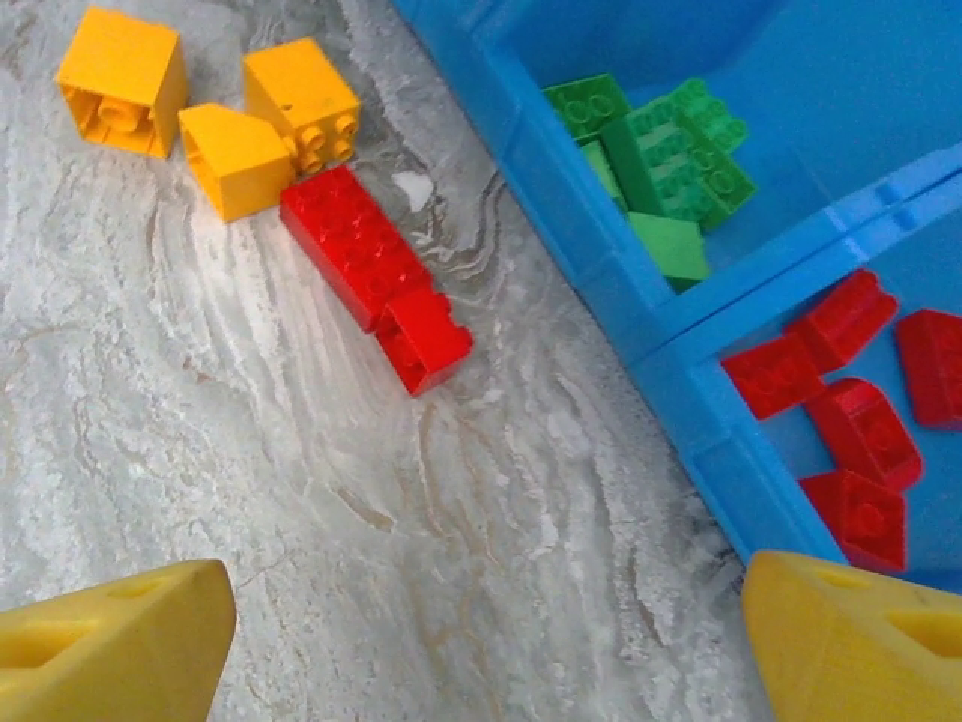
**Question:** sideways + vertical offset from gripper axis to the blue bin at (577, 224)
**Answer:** Right 1.5 in, up 0.8 in.

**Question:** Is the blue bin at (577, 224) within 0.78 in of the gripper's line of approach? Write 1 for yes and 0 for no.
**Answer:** 0

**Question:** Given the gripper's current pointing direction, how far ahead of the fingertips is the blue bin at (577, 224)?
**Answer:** 6.8 in.

